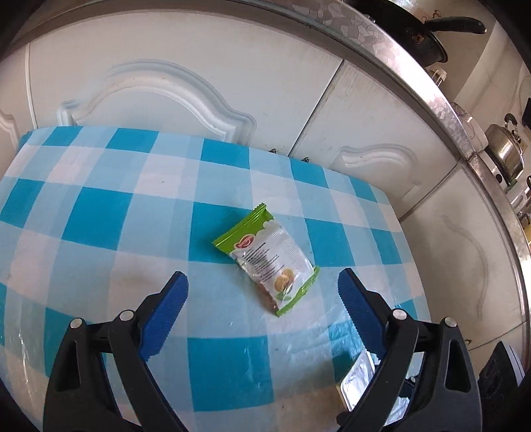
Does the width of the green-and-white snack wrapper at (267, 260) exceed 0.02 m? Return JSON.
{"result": true}
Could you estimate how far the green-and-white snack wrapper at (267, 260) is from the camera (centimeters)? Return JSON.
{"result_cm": 14.1}
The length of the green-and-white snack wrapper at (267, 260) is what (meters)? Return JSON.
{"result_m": 0.076}
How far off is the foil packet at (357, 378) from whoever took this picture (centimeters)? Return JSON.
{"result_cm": 12.5}
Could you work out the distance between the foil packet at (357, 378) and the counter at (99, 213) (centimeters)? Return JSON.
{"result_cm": 26.6}
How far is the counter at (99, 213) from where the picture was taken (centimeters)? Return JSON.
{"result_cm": 12.9}
